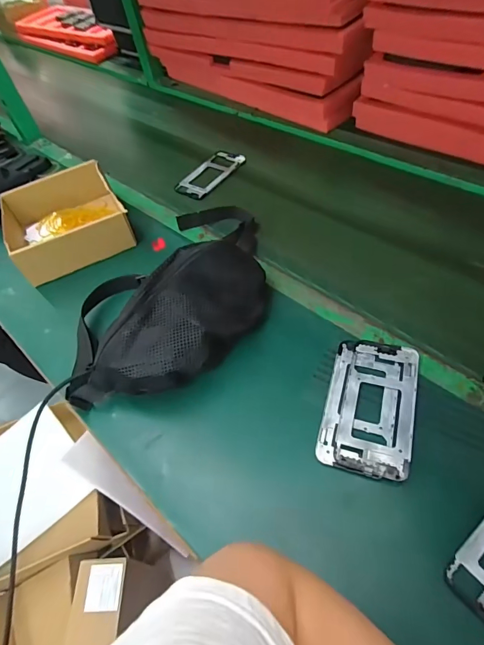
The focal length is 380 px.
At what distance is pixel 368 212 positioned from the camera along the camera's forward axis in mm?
637

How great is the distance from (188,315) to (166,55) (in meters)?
0.954

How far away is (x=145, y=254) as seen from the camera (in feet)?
2.119

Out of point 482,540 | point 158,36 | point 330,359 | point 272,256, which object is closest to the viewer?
point 482,540

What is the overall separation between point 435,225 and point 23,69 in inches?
72.48

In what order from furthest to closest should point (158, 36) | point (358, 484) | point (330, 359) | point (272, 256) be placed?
point (158, 36) > point (272, 256) > point (330, 359) > point (358, 484)

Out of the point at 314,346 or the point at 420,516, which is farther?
the point at 314,346

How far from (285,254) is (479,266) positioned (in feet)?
0.920

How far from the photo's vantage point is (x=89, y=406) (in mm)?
471

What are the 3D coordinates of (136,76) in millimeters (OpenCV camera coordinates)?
(-328, -764, 1173)

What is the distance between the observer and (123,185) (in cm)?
77.8

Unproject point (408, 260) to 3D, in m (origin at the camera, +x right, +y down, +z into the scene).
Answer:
(0.247, -0.092, 0.560)

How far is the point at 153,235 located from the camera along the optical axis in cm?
67.1

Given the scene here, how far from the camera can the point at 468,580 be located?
0.325 m

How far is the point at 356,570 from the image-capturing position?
1.248ft

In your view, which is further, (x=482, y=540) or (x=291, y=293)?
(x=291, y=293)

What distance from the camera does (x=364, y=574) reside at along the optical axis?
37.6 cm

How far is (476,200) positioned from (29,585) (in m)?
1.164

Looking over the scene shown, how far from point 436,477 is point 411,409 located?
0.237 ft

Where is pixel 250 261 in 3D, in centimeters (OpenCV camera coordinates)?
(1.3, -8.7, 54.2)

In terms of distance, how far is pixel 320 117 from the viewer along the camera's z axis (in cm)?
78.0

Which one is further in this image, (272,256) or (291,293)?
(272,256)

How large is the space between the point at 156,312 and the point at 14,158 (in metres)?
0.743
